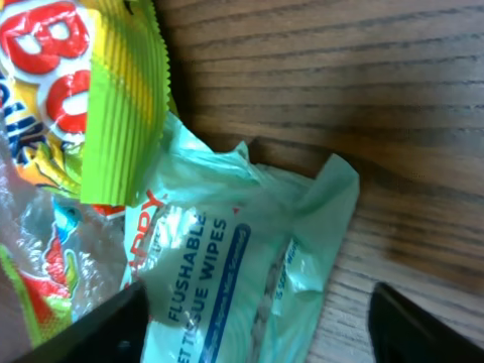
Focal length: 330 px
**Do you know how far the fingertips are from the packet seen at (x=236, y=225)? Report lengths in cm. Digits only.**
2.2

